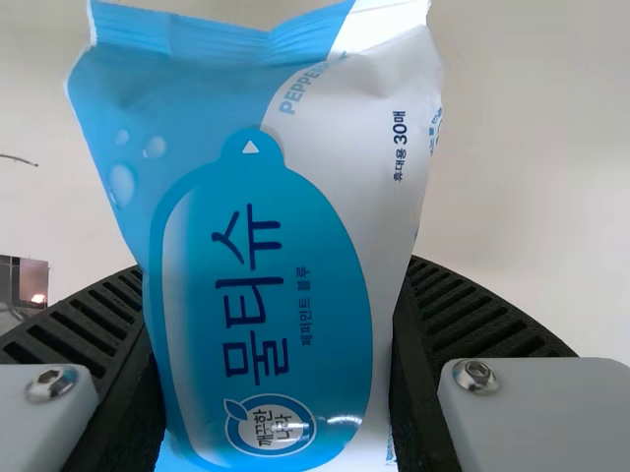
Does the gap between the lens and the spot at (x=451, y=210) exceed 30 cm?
Nope.
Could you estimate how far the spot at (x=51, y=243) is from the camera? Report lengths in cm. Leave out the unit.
22.0
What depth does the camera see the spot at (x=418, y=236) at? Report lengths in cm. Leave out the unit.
21.8
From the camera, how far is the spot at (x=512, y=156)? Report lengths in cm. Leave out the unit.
21.1
